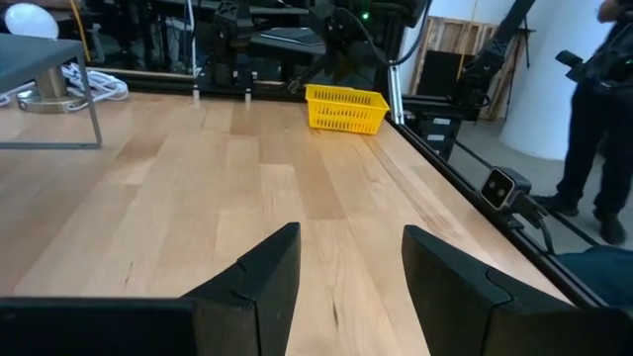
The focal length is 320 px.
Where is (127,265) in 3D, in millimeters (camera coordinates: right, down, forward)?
(-158, 68, 261)

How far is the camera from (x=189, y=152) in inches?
17.74

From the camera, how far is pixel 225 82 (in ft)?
2.261

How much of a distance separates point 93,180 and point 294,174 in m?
0.236

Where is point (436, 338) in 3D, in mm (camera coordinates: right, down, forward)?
(30, 40, 81)

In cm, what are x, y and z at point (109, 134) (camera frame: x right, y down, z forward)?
(-30.9, -7.1, 46.7)

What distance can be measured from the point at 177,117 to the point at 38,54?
26.3 cm

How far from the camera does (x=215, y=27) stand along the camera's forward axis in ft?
2.080

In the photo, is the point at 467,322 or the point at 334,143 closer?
the point at 467,322

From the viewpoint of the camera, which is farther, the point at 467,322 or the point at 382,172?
the point at 382,172

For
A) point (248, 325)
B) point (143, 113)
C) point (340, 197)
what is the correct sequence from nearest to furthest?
point (248, 325) → point (340, 197) → point (143, 113)

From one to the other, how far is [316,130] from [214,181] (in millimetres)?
246

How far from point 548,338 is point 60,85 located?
0.682 m

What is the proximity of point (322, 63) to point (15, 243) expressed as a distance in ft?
1.989

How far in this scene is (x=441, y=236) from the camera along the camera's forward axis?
1.159 feet

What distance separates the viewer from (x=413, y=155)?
0.535 metres

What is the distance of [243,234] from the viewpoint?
31.5 cm

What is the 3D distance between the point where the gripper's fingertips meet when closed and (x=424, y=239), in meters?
0.027

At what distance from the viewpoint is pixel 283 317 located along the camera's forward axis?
80mm

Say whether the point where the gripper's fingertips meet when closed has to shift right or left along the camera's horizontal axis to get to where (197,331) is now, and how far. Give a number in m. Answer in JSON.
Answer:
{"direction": "left", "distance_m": 0.024}

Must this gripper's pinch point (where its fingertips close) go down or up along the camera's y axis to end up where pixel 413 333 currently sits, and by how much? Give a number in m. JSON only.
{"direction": "down", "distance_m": 0.095}

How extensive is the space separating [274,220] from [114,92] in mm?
454

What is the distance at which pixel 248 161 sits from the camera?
449mm

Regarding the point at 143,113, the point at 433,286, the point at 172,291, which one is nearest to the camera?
the point at 433,286

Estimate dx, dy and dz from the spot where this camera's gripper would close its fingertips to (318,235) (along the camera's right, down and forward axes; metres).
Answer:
(-0.010, 0.035, 0.220)

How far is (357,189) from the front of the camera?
418mm

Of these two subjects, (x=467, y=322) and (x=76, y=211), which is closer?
(x=467, y=322)
